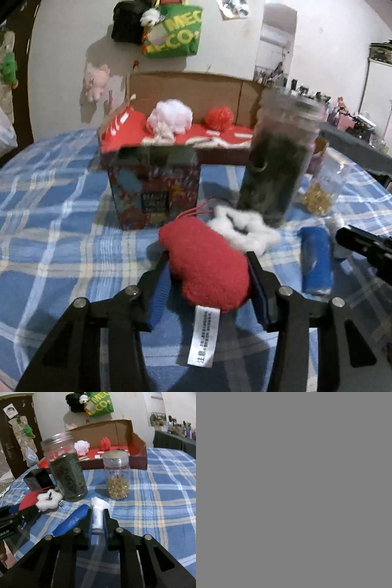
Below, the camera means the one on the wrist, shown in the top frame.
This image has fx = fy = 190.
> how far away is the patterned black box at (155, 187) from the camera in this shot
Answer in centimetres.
Its depth is about 13.6 centimetres.
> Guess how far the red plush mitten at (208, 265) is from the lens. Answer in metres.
About 0.092 metres.
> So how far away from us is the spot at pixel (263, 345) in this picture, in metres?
Estimated at 0.084 metres.
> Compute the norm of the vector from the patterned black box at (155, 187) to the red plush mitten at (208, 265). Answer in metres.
It's about 0.072 metres.
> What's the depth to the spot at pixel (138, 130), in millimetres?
The camera is 342 millimetres from the spot at pixel (138, 130).
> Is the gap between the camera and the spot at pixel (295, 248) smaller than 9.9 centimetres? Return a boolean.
false
